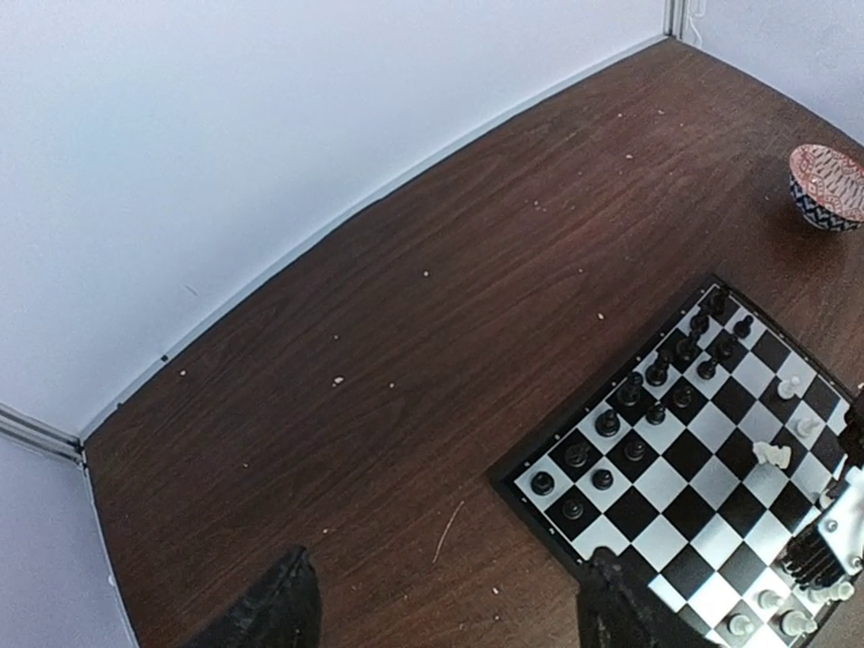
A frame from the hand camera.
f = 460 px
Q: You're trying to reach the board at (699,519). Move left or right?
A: right
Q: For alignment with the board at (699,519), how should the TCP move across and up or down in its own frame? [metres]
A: 0.187 metres to the right, 0.153 metres down
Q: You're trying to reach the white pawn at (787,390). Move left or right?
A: right
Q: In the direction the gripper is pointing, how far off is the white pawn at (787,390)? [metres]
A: 0.195 metres
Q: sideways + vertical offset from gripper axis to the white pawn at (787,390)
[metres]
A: 0.280 metres to the right, 0.077 metres down
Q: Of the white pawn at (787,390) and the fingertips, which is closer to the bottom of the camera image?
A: the fingertips
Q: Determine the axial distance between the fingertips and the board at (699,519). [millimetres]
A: 141 millimetres
